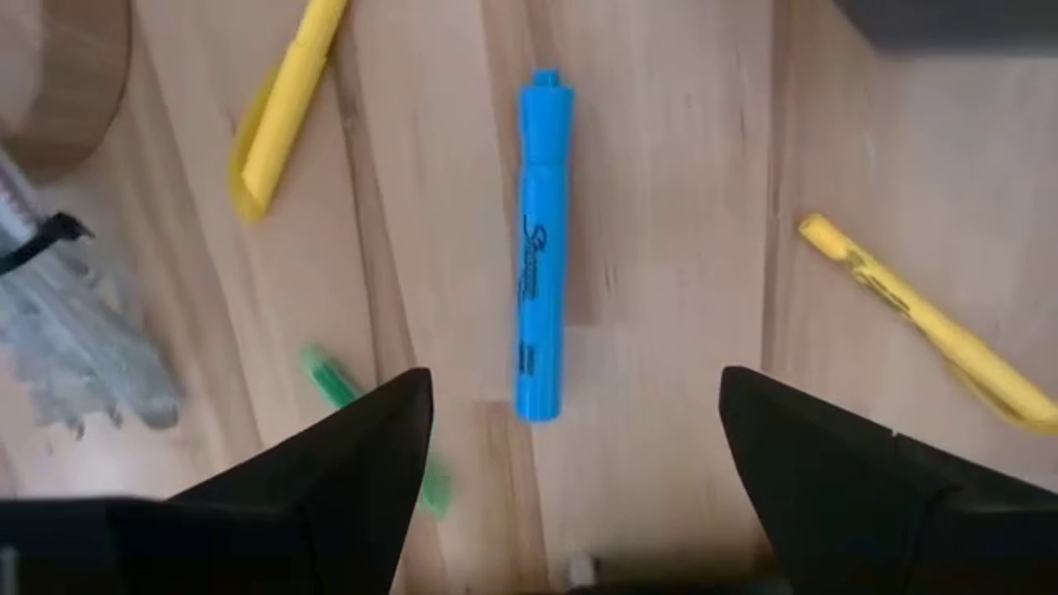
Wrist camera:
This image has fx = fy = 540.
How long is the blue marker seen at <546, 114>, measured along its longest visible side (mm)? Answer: That's around 123 mm.
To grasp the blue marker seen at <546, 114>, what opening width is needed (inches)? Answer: The blue marker seen at <546, 114>: about 0.6 in.
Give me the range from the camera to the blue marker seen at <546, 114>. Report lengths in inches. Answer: The blue marker seen at <546, 114> sits about 6.7 in away.
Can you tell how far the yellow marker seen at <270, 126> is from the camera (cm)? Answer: It's roughly 17.9 cm from the lens.
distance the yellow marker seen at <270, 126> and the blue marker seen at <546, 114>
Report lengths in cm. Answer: It comes to 9.3 cm.
